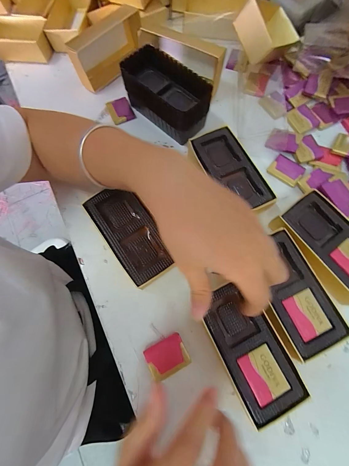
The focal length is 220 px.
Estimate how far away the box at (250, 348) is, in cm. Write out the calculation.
Endpoints: (218, 288), (284, 415)
Real size ≈ 13.8 cm
Size in the image = √((284 − 218)² + (415 − 288)²) = 143 px
Distance from the camera = focal length × real size / size in the image = 220 × 13.8 / 143 = 21.2 cm
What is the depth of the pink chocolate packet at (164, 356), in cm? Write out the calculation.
Endpoints: (148, 367), (185, 348)
Real size ≈ 4.2 cm
Size in the image = √((185 − 148)² + (367 − 348)²) = 42 px
Distance from the camera = focal length × real size / size in the image = 220 × 4.2 / 42 = 22.0 cm
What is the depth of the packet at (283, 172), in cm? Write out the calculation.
Endpoints: (272, 162), (300, 178)
Real size ≈ 4.2 cm
Size in the image = √((300 − 272)² + (178 − 162)²) = 32 px
Distance from the camera = focal length × real size / size in the image = 220 × 4.2 / 32 = 28.9 cm
